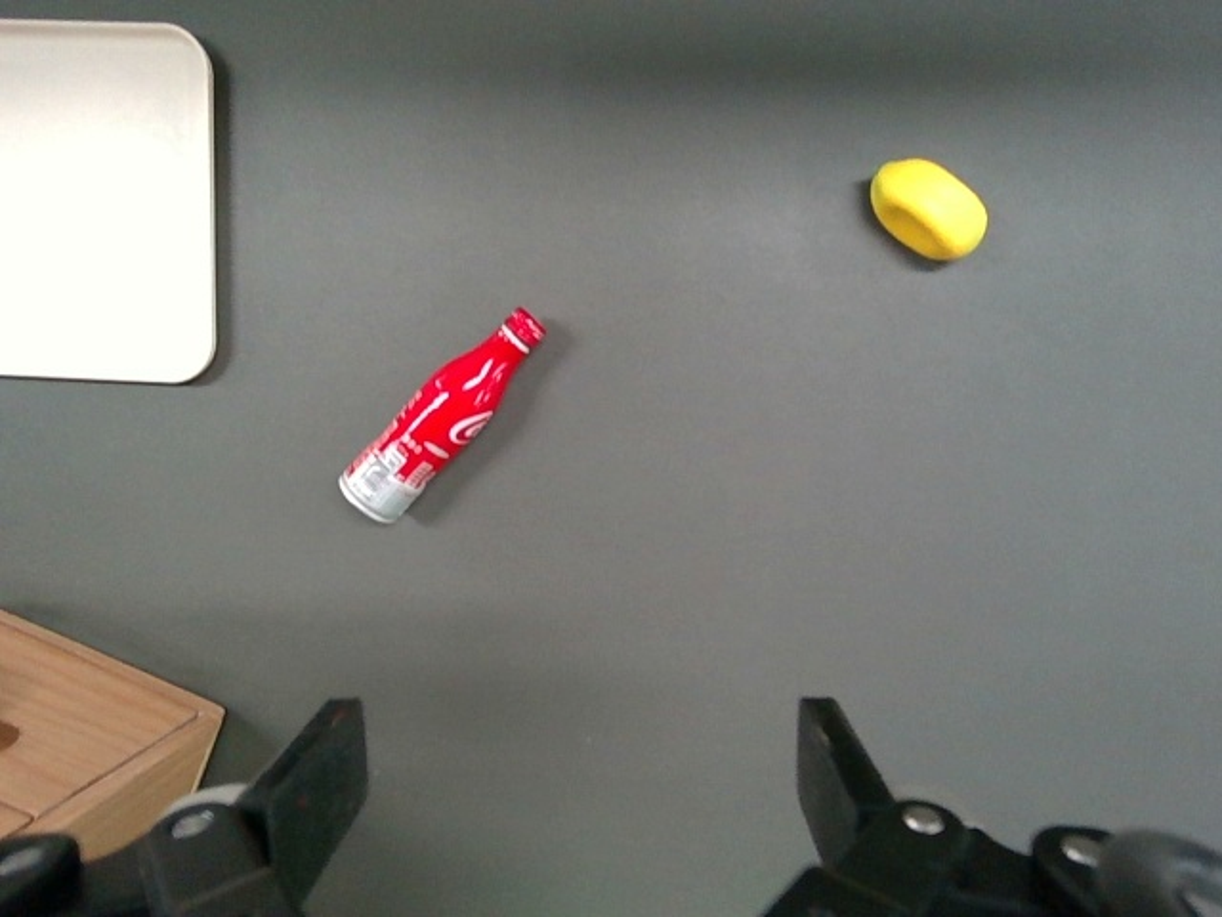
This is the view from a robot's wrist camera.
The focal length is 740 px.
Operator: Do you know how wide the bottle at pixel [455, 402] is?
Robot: 5.2 cm.
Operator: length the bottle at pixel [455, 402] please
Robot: 18.9 cm.
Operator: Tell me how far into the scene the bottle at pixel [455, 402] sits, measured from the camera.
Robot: 52.4 cm.
